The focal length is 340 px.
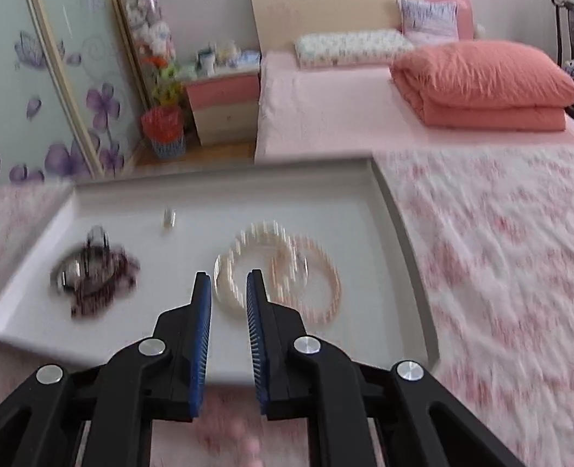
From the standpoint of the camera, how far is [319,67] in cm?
155.4

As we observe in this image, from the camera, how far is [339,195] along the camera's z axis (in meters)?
0.305

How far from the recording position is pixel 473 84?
881 millimetres

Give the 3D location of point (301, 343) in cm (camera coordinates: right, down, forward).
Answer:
(0.4, 2.7, 8.1)

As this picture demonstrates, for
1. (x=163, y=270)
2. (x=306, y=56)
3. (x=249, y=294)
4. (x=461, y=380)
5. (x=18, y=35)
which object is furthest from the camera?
(x=306, y=56)

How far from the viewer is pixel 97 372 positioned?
0.227 ft

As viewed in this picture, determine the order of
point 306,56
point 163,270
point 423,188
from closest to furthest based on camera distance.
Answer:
point 163,270
point 423,188
point 306,56

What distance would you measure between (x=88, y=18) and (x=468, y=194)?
6.513 ft

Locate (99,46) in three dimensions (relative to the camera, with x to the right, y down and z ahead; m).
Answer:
(-1.042, -1.060, 1.473)

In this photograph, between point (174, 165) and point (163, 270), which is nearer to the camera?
point (163, 270)

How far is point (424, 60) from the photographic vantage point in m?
0.980

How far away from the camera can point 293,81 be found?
57.88 inches

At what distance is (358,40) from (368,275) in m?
1.780

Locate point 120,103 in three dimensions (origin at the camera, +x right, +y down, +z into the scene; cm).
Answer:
(-100.2, -79.3, 176.1)

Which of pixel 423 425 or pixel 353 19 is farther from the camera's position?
pixel 353 19

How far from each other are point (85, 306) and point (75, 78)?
1.612m

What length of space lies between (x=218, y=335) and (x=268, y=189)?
0.153 m

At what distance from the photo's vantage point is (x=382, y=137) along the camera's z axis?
1014 mm

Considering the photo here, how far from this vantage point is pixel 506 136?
0.953 metres

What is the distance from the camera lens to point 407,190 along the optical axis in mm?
307

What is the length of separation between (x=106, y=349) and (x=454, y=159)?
1.242 feet

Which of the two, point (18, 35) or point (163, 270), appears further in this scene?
point (18, 35)

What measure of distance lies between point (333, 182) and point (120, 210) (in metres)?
0.218
